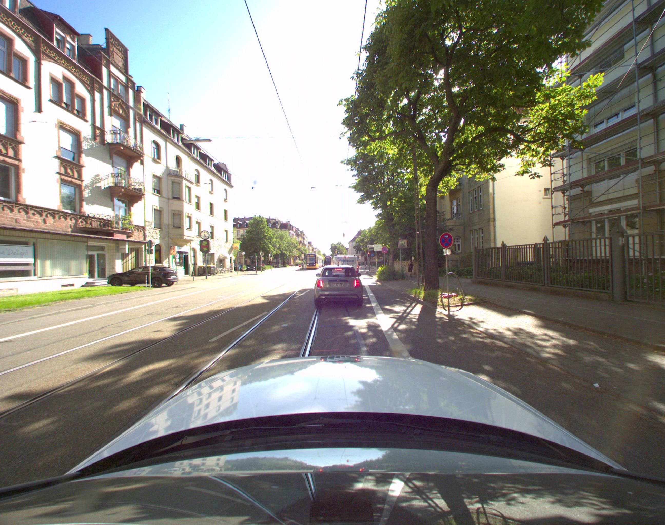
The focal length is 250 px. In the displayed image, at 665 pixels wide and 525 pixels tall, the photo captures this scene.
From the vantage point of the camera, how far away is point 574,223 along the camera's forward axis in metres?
14.7

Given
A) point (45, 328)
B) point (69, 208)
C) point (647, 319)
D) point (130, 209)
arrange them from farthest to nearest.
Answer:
point (130, 209) → point (69, 208) → point (45, 328) → point (647, 319)

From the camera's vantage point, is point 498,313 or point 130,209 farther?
point 130,209

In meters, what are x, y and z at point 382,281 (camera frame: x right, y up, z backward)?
(3.59, -1.61, -19.59)

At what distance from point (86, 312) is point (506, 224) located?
28.3 m

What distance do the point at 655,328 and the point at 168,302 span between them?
14.8m

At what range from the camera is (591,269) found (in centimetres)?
816

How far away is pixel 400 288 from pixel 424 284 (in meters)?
2.99

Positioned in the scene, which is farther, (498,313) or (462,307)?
(462,307)

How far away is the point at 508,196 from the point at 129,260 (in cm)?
3416

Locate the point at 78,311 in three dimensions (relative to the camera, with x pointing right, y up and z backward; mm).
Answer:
(-9840, -1905, -9461)

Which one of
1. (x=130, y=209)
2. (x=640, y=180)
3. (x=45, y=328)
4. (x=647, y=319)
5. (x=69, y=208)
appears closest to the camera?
(x=647, y=319)

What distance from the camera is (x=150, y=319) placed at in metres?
7.17

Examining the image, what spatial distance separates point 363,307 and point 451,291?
4.65m

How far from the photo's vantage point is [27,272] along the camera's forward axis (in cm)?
1669

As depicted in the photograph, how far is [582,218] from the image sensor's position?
13.2m

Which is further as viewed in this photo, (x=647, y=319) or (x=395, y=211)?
(x=395, y=211)

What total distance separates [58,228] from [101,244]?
3912 millimetres

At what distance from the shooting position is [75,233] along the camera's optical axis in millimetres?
16955

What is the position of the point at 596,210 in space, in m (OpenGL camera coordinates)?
(14.03, 2.72, -13.48)

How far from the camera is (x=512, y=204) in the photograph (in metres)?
22.4

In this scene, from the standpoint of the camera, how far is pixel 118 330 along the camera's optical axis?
6.11m

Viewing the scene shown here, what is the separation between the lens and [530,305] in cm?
755
